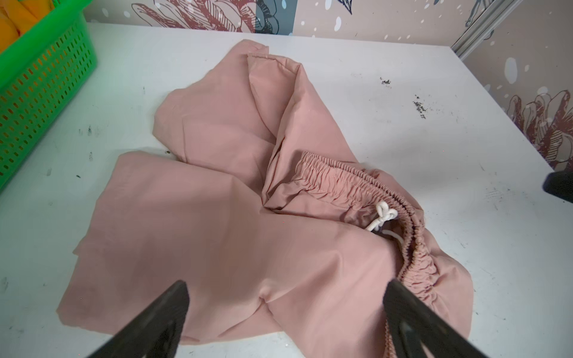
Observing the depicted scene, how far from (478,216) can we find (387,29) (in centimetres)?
47.0

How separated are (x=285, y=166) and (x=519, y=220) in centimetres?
45.0

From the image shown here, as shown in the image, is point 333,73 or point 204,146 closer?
point 204,146

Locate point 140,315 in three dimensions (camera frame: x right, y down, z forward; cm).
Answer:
(-5.1, 4.7, 7.1)

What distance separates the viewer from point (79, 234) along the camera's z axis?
21.5 centimetres

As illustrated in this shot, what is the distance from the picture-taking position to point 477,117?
1.585 ft

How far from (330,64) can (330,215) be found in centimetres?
34.0

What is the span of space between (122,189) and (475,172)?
1.889 feet

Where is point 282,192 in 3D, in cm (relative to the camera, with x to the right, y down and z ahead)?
(-0.3, 1.9, 22.8)

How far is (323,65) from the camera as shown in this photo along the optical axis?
0.43 meters

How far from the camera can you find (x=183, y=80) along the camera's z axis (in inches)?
13.02

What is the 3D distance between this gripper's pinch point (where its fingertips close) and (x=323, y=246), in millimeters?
112

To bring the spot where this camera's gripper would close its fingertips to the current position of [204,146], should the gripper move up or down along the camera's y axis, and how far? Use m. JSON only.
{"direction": "up", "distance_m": 0.086}

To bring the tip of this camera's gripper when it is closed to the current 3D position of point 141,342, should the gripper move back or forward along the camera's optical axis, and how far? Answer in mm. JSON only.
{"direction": "back", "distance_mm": 29}

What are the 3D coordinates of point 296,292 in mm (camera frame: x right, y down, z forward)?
(11, 106, 193)

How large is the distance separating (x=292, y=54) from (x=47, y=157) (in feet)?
1.35

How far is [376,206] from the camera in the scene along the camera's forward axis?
0.22 metres

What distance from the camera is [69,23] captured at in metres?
0.22

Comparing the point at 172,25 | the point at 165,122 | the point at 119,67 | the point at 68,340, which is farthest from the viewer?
the point at 172,25

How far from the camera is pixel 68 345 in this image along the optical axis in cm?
17.9

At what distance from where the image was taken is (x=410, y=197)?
251 millimetres

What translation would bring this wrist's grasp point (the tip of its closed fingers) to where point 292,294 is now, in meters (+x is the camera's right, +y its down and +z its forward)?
(0.008, 0.057, 0.099)

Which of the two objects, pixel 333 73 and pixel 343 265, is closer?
pixel 343 265

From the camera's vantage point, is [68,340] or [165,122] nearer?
[68,340]

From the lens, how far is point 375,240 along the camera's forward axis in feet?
0.73

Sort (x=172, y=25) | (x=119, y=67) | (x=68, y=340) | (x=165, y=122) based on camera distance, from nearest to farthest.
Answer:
(x=68, y=340) → (x=165, y=122) → (x=119, y=67) → (x=172, y=25)

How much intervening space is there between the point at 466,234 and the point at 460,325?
0.17m
